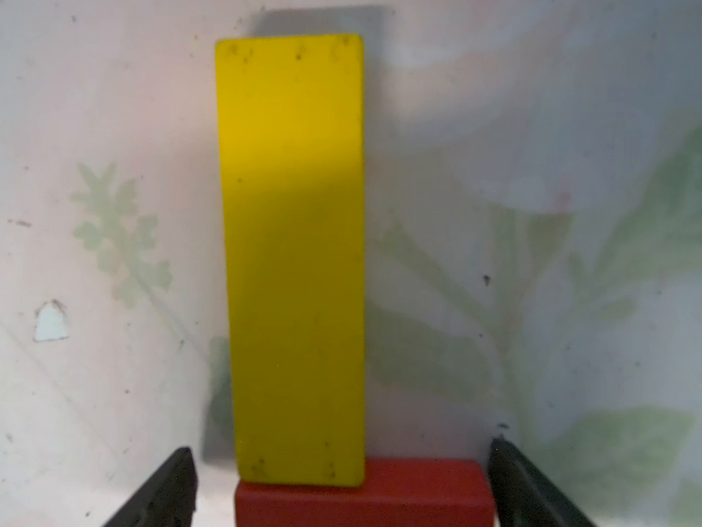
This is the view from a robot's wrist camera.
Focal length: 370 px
Q: Does aligning the hand with the red block located at 416,516 involve moving right? True or false?
A: true
Q: From the tips of the fingers, how far is it to the yellow block located at 290,84 (millimetres)?
A: 84
Q: At what distance from the camera does the red block located at 416,516 appear (millimetres)?
A: 83
